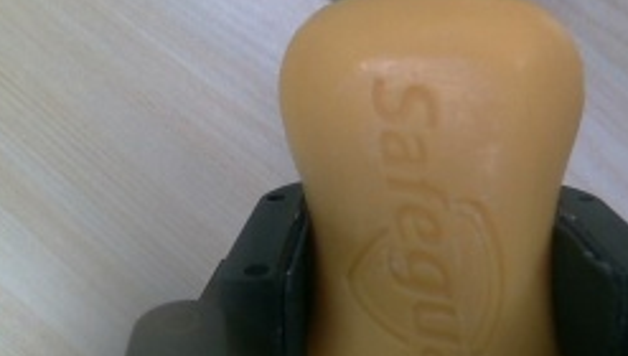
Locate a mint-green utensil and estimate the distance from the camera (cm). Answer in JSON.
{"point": null, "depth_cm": null}

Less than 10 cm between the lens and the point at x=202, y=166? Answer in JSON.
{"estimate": false}

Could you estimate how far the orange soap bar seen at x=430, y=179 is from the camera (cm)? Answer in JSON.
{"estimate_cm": 7.4}

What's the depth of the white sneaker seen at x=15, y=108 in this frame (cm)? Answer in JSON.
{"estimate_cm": null}

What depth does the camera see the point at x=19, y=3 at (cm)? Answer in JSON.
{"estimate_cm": 19.5}

